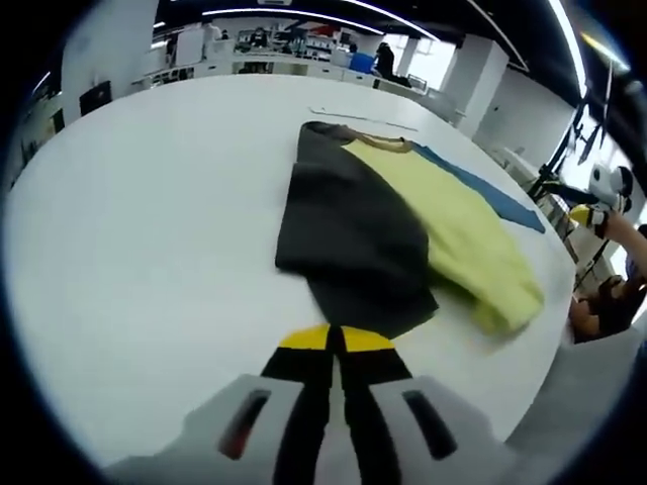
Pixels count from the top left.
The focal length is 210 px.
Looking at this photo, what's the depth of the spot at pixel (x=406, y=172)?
Approximately 28.4 cm
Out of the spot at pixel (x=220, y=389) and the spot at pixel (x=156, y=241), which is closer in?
The spot at pixel (x=220, y=389)
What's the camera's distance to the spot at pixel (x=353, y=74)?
Approximately 182.9 cm
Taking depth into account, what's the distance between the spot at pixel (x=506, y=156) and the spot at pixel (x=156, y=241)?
Approximately 258.4 cm
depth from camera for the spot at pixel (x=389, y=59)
Approximately 305.5 cm
